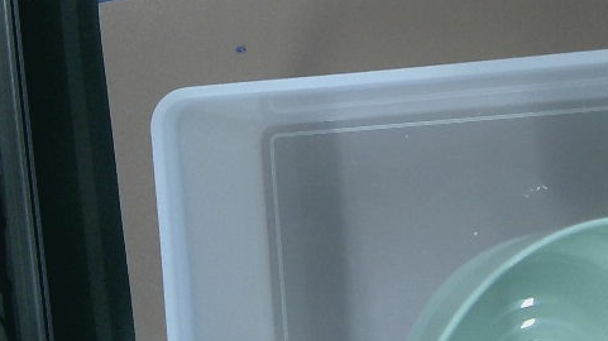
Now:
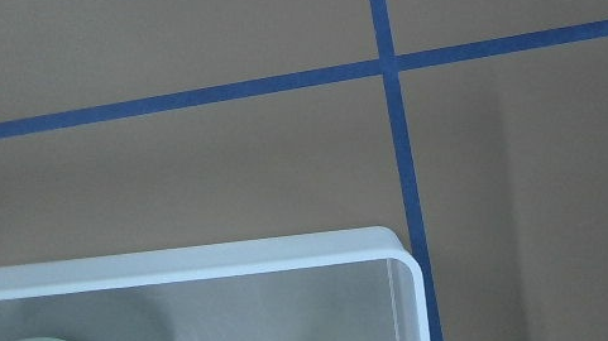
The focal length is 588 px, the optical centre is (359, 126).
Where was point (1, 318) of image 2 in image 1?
[342, 178]
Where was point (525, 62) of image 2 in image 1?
out of view
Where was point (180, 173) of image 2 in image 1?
[577, 2]
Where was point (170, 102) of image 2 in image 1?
out of view
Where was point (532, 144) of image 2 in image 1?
out of view
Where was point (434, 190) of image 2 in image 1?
out of view
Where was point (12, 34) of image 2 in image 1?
out of view
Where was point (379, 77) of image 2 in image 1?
out of view
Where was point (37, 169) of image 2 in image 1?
out of view
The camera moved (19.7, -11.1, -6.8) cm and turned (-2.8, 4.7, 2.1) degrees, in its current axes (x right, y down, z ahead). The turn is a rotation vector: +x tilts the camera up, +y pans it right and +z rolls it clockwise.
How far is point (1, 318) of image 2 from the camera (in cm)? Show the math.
Match in image 1: (342, 178)
Lens distortion: small
Corrected for the turn = (342, 178) rotated by (2.8, -4.7, -2.1) degrees = (295, 151)
Disparity in x = 295 - 1 = 294 px
Pixels from centre = 295 - 359 = -64 px
Depth = (focal length × move right - pixels from centre × move ahead) / disparity = (588 × 19.7 - (-64) × (-6.8)) / 294 = (11583.6 - 435.2) / 294 = 11148.4 / 294 = 37.9 cm
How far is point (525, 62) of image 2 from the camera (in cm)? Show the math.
Match in image 1: out of view, so can't triangulate
Depth by eye ≈ 36.1 cm
